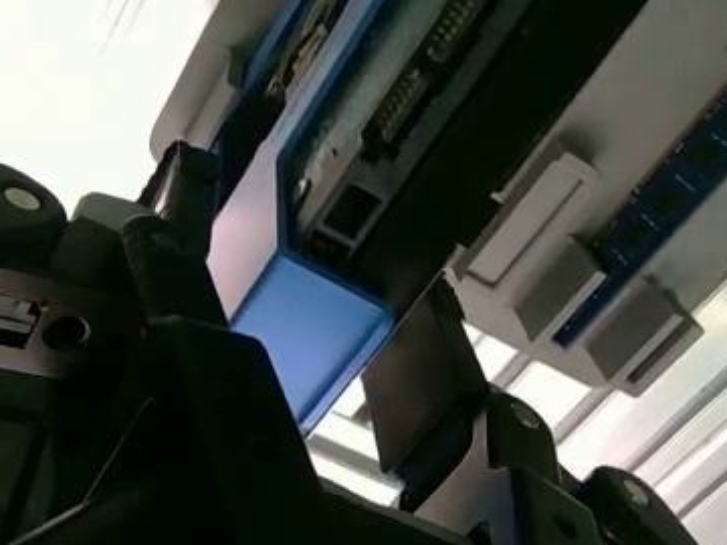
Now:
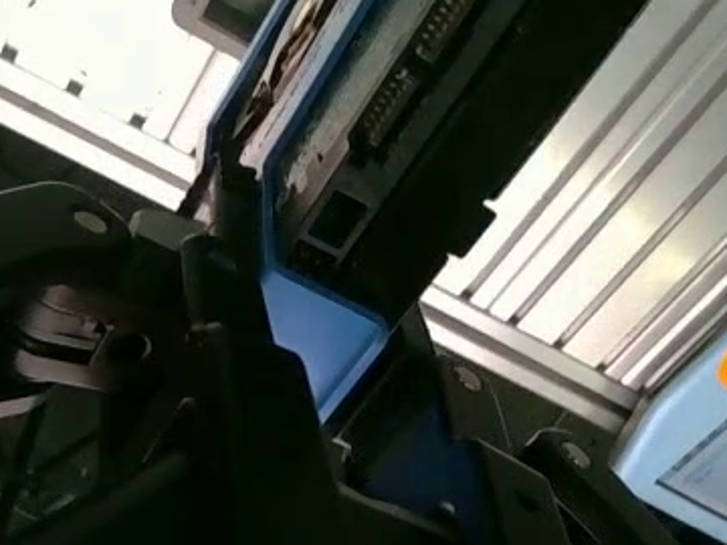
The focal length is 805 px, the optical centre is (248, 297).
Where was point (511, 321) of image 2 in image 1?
hidden
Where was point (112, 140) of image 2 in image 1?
hidden
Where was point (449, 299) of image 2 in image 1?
hidden
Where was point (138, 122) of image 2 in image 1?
hidden
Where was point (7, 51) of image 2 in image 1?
out of view
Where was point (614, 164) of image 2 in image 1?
out of view
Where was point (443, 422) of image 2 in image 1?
on the gripper
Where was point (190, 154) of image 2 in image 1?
hidden
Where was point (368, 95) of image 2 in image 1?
moved
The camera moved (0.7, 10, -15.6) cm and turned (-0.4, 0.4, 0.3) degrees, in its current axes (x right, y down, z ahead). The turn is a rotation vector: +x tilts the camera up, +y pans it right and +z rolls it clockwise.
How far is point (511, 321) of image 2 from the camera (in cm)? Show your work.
Match in image 1: hidden, so can't triangulate
Depth ≈ 54.0 cm
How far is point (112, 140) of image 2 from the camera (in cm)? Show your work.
Match in image 1: hidden, so can't triangulate
Depth ≈ 47.2 cm
